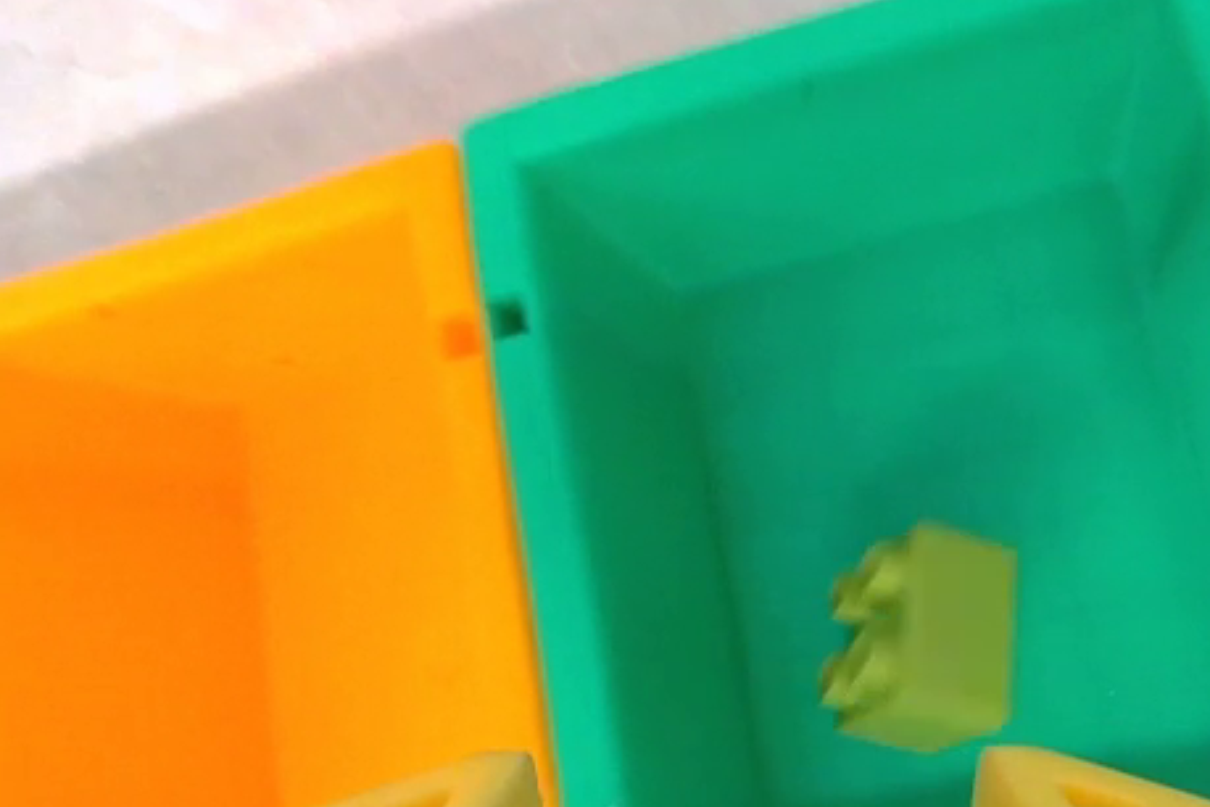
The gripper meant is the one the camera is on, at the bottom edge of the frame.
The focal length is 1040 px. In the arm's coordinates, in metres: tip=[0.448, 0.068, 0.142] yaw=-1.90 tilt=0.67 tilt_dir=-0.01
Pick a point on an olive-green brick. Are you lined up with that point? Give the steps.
Olive-green brick: at (921, 639)
Spot straight below the gripper: (873, 706)
Offset right in the image ≈ 0.009 m
Offset up in the image ≈ 0.011 m
Image right, in the arm's axes = (cos(yaw), sin(yaw)) = (cos(-1.90), sin(-1.90)) = (-0.323, -0.946)
Image up, in the arm's axes = (-sin(yaw), cos(yaw)) = (0.946, -0.323)
Move = offset right · image right + offset up · image up = 0.009 · (-0.323, -0.946) + 0.011 · (0.946, -0.323) = (0.007, -0.012) m
Target = tip + move = (0.448, 0.068) + (0.007, -0.012) = (0.455, 0.056) m
Distance to move = √(0.007² + (-0.012)²) = 0.014 m
Lined up (within 0.02 m)? 0.014 < 0.02, so yes
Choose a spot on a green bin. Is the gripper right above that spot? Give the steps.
Green bin: at (591, 568)
Spot straight below the gripper: (873, 706)
Offset right in the image ≈ -0.037 m
Offset up in the image ≈ 0.023 m
Image right, in the arm's axes = (cos(yaw), sin(yaw)) = (cos(-1.90), sin(-1.90)) = (-0.323, -0.946)
Image up, in the arm's axes = (-sin(yaw), cos(yaw)) = (0.946, -0.323)
Move = offset right · image right + offset up · image up = -0.037 · (-0.323, -0.946) + 0.023 · (0.946, -0.323) = (0.034, 0.028) m
Target = tip + move = (0.448, 0.068) + (0.034, 0.028) = (0.482, 0.096) m
Distance to move = √(0.034² + 0.028²) = 0.044 m
Lined up (within 0.02 m)? 0.044 ≥ 0.02, so no
